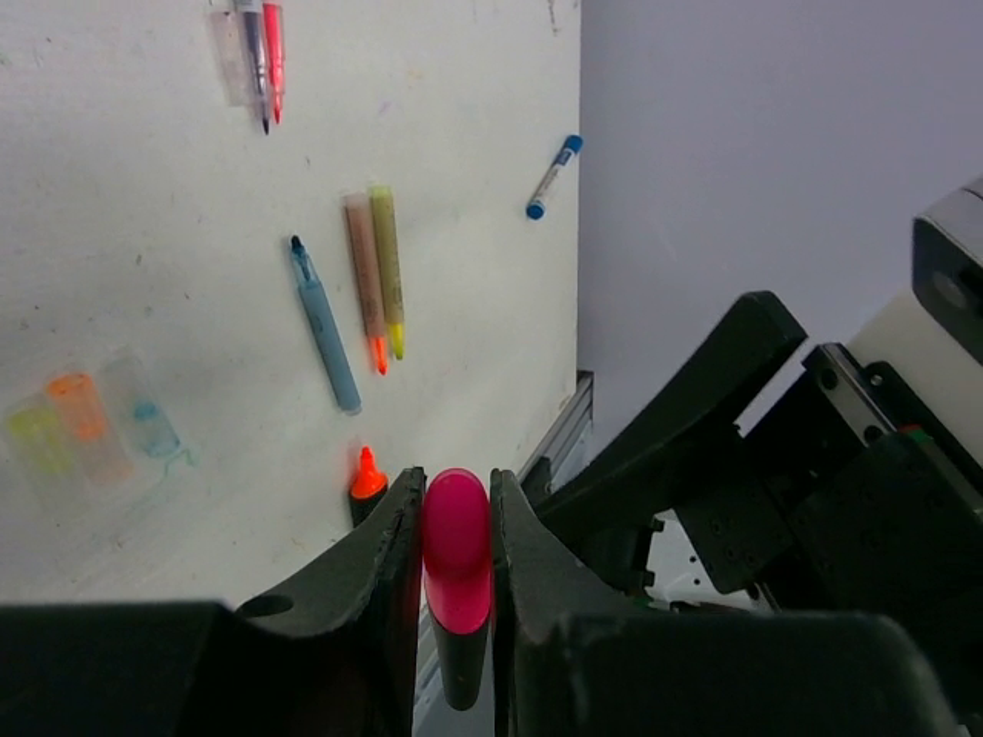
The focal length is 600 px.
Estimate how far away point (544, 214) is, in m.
0.562
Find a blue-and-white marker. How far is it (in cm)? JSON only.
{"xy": [572, 146], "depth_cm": 62.8}
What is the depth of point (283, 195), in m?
0.275
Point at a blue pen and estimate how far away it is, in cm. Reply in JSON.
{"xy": [309, 284], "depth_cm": 29.2}
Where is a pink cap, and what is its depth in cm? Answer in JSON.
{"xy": [455, 518], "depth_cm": 12.9}
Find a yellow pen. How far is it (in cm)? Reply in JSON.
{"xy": [384, 211], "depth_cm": 33.6}
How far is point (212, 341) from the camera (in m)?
0.250
